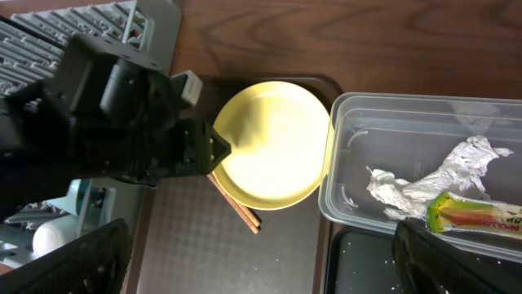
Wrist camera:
In the direction the gripper is pointing, how far off is the green-yellow wrapper near (477, 214) in cm? Round it. Answer in JSON.
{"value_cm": 15}

is the green-yellow wrapper near (477, 214) on the gripper's right side
Answer in JSON.
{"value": true}

